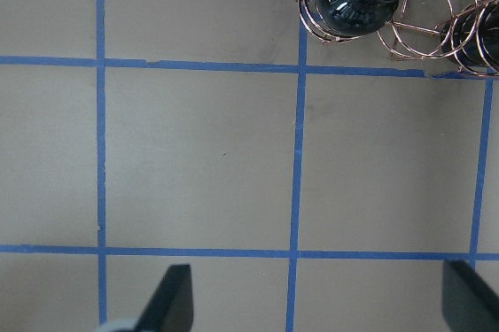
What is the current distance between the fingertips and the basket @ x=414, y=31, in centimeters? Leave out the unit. 41.1
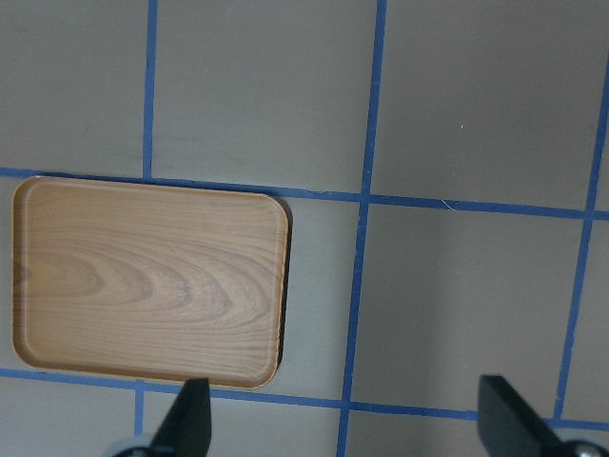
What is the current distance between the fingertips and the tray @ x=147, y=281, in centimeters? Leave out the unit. 39.4
